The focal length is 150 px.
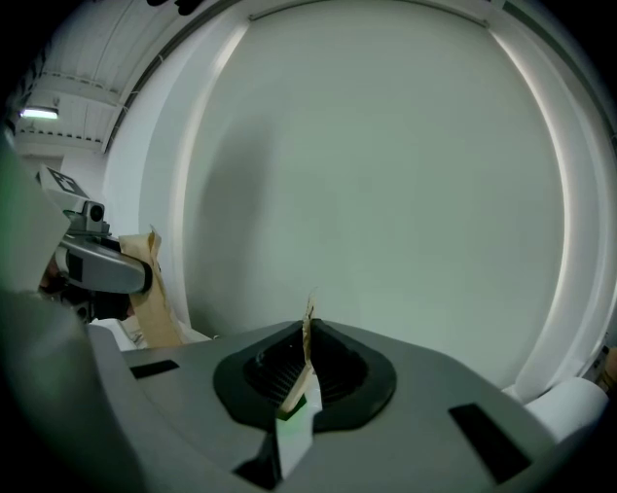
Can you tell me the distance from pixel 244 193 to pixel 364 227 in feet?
1.000

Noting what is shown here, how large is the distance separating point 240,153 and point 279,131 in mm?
125

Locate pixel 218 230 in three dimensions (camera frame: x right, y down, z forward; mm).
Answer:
(-262, -45, 390)

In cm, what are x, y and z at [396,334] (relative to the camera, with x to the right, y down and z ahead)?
(20.8, 20.7, 28.7)

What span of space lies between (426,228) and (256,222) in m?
0.387

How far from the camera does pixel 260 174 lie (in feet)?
1.115

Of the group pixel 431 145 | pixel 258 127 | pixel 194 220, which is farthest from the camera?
pixel 194 220

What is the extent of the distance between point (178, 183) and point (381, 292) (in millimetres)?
721

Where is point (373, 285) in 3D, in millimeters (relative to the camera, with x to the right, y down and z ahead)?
(138, 83, 294)

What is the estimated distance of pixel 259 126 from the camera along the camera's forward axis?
0.331 m

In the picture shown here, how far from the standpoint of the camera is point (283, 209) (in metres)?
0.331

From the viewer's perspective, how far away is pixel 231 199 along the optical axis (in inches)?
14.53

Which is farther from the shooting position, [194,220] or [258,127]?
[194,220]

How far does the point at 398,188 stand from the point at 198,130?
2.324ft

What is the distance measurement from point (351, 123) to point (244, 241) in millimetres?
391

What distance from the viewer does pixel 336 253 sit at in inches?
12.17

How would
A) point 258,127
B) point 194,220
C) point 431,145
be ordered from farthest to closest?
point 194,220, point 258,127, point 431,145

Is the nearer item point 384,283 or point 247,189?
point 384,283

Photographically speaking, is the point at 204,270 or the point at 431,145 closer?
the point at 431,145

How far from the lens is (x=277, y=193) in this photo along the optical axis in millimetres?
332

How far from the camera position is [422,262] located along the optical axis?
10.36 inches

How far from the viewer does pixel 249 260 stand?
0.367m

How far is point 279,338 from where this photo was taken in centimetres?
7.7
